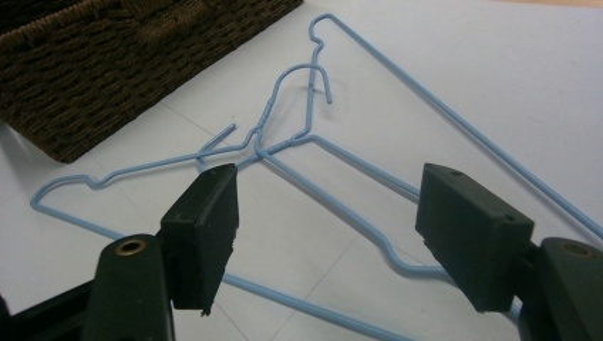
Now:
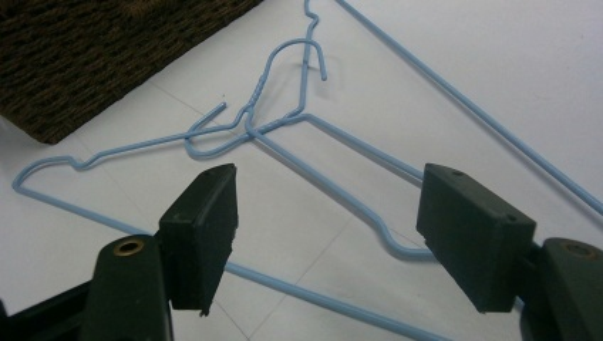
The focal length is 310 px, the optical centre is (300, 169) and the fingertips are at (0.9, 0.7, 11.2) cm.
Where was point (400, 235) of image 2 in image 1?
[404, 252]
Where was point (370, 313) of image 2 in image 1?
[376, 328]
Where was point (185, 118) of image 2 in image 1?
[196, 139]
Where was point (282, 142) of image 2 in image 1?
[289, 162]
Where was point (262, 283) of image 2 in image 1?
[271, 299]
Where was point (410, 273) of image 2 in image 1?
[414, 290]
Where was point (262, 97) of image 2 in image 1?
[270, 119]
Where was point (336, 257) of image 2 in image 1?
[342, 274]
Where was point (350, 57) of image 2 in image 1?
[354, 81]
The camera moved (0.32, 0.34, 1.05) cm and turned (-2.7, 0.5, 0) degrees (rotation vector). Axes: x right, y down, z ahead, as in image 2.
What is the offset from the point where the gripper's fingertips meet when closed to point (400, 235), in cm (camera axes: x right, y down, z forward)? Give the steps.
Same point in image 1: (404, 252)
Lens distortion: small
With the camera's turn undone = (404, 252) rotated by (2.7, -0.5, 0) degrees = (400, 236)
Parallax in y = 236 − 235 = 1 px, too small to triangulate
Estimated depth ≈ 17.0 cm
Right of the camera = (x − centre x) × depth ÷ focal length = (400 − 300) × 17.0 ÷ 310 = 5.5 cm
Down from the camera = (y − centre y) × depth ÷ focal length = (235 − 169) × 17.0 ÷ 310 = 3.6 cm
From the fingertips = (right, down, depth) − fingertips = (5.5, 3.6, 17.0) − (0.9, 0.7, 11.2) = (4.6, 2.9, 5.8) cm
Between the fingers? no
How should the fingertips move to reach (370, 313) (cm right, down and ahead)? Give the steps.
Same point in image 1: (376, 328)
Lens distortion: small
With the camera's turn undone = (376, 328) rotated by (2.7, -0.5, 0) degrees = (371, 310)
Parallax in y = 310 − 313 = -3 px, too small to triangulate
Estimated depth ≈ 15.0 cm
Right of the camera = (x − centre x) × depth ÷ focal length = (370 − 300) × 15.0 ÷ 310 = 3.4 cm
Down from the camera = (y − centre y) × depth ÷ focal length = (313 − 169) × 15.0 ÷ 310 = 7.0 cm
From the fingertips = (right, down, depth) − fingertips = (3.4, 7.0, 15.0) − (0.9, 0.7, 11.2) = (2.5, 6.3, 3.8) cm
Between the fingers? no
